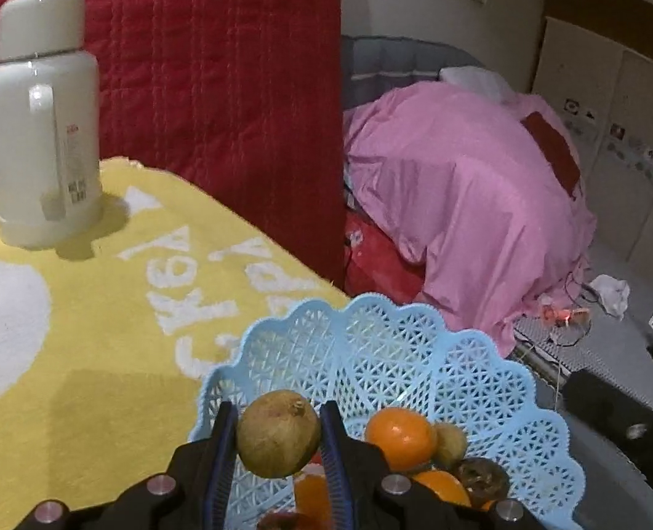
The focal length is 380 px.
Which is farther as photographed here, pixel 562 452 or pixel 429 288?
pixel 429 288

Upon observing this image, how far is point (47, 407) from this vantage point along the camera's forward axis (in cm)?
17.0

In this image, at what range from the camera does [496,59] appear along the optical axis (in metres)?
2.465

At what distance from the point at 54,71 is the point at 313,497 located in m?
0.354

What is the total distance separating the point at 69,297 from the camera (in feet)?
0.805

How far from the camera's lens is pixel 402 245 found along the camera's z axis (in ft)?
3.907

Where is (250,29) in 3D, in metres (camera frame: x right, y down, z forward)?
(-0.180, -0.653, 0.878)

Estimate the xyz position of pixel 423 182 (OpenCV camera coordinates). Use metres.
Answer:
(0.299, -0.257, 1.118)

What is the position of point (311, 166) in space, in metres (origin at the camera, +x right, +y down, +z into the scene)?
(-0.042, -0.306, 1.142)

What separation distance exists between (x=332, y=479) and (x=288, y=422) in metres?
0.024

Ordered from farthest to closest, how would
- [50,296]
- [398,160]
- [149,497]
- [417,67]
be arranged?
[417,67] → [398,160] → [50,296] → [149,497]

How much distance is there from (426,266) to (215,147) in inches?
25.95

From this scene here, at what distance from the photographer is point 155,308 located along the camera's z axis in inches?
10.32

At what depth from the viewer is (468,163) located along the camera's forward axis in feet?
3.357

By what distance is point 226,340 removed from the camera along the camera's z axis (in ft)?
0.841

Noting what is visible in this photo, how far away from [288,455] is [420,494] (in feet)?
0.153

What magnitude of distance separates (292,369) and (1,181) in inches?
12.44

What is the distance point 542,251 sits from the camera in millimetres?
939

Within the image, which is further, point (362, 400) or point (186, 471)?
point (362, 400)

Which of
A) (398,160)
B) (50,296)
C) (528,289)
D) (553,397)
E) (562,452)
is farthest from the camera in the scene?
(398,160)

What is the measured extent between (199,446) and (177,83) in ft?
3.036

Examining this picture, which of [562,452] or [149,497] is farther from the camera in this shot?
[562,452]

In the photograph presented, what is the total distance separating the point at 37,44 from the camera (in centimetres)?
20.9
